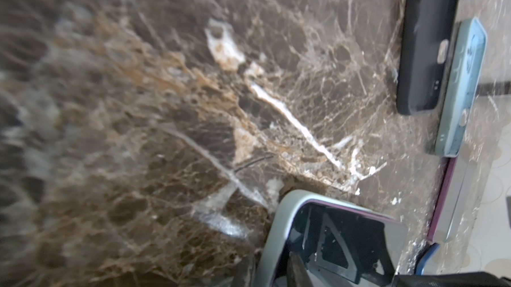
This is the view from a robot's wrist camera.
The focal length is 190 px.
Estimate how far the phone seen at (347, 242) sits to the left or right of the gripper tips. In metres, please. Leave out the unit. Count right as positive.
0.053
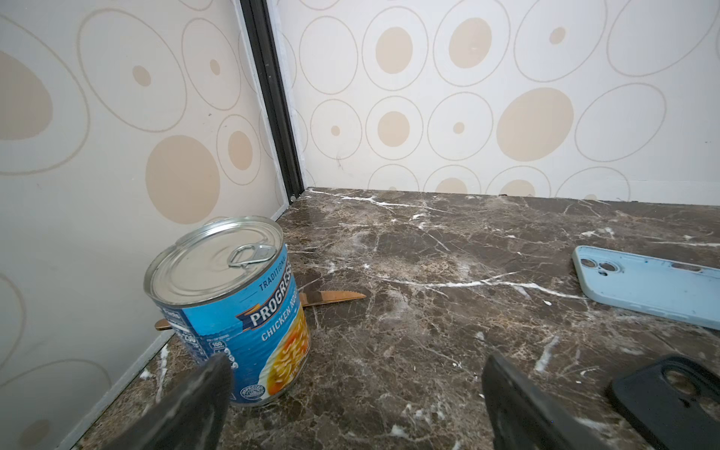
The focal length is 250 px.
Estimate how far the light blue case seen at (656, 286) sits to the left or right of the gripper tips. In metres, please. Leave out the unit. Positive means right.
0.298
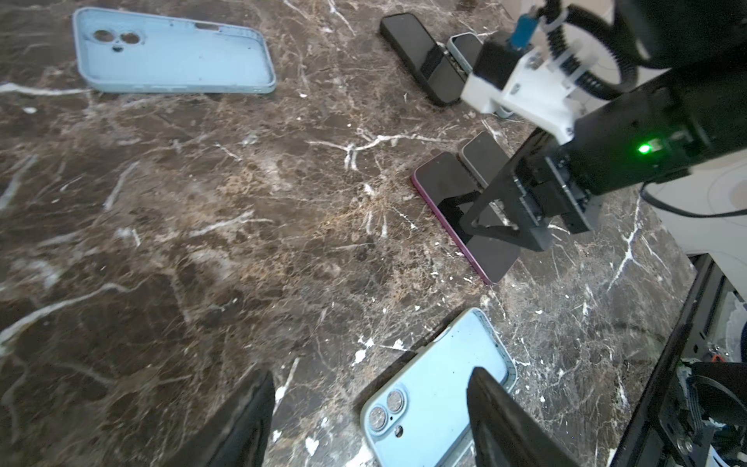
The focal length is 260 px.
Estimate how far the black phone seen at (483, 158) sits to the left or right of the gripper tips. In metres, please. Leave out the unit. Positive means right.
0.152
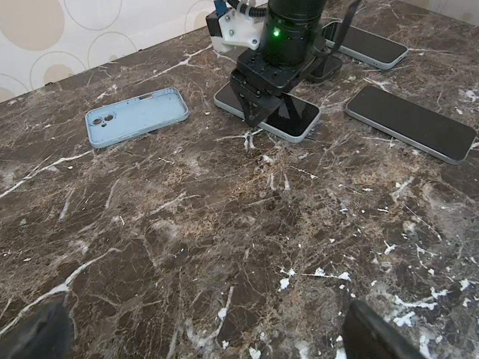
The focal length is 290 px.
Estimate how far the phone case seen at (137, 115) sits to the left or right of the gripper tips. In metres, please. Leave out the unit. Positive means right.
-0.100
